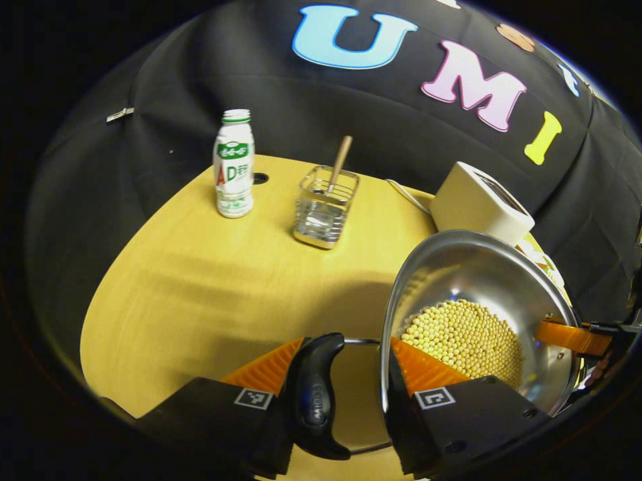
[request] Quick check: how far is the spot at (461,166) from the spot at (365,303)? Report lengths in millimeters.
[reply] Roughly 388 millimeters in a straight line.
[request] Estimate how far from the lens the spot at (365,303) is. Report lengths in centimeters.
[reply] Estimated at 27 centimeters.
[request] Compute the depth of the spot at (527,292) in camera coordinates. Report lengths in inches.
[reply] It's about 7 inches away.
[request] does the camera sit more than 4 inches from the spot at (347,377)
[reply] yep
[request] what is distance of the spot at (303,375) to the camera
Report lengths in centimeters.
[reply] 9 centimeters from the camera.
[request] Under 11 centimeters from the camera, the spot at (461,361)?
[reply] nope
